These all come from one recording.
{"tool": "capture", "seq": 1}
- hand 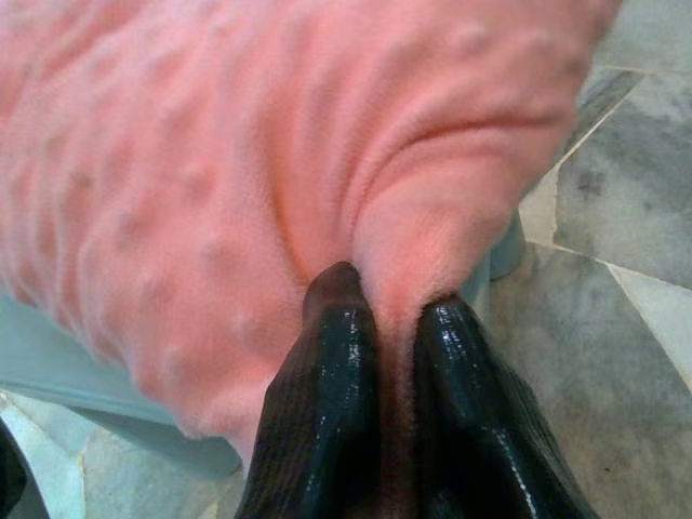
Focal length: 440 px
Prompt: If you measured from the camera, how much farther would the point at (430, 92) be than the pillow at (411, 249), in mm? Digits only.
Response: 23

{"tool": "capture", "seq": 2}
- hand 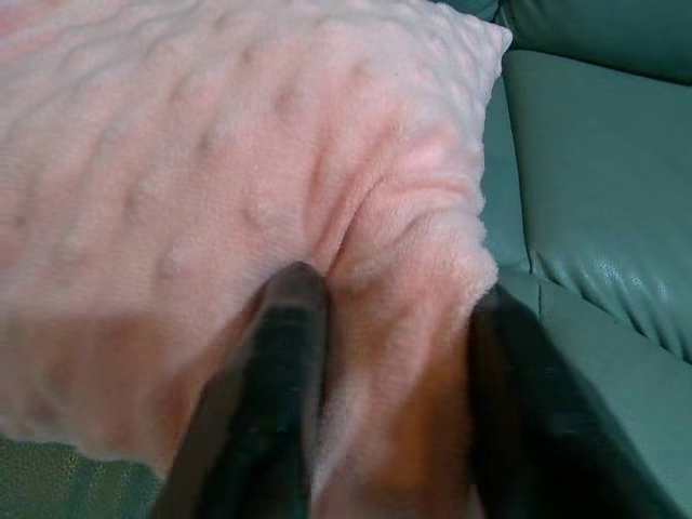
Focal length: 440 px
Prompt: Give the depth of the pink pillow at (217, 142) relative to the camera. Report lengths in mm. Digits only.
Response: 103

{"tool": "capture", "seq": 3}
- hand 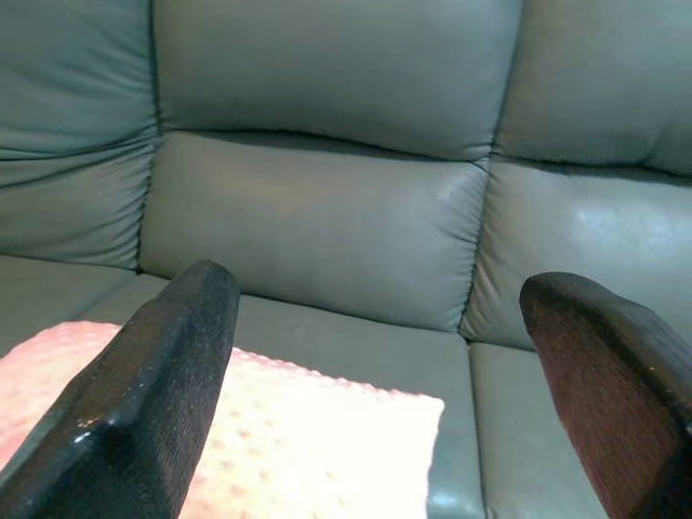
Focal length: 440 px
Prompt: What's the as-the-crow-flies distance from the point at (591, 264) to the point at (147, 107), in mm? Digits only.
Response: 730

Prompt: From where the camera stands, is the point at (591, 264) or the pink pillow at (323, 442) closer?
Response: pink pillow at (323, 442)

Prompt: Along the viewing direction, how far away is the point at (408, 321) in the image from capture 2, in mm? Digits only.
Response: 80

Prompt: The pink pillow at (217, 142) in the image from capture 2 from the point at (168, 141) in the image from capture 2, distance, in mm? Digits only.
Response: 12

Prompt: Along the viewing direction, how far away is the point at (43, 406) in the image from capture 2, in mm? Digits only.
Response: 102

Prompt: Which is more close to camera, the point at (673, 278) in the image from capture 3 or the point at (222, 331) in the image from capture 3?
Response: point at (222, 331) in the image from capture 3

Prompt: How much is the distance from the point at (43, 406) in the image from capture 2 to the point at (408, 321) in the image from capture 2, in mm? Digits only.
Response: 88

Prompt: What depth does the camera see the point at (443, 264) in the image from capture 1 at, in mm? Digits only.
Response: 77

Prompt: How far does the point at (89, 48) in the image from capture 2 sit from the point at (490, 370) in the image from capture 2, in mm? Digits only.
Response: 133

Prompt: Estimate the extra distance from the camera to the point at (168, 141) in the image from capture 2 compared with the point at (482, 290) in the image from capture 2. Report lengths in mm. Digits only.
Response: 23

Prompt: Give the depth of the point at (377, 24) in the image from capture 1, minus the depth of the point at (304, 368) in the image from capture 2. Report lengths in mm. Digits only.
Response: 45

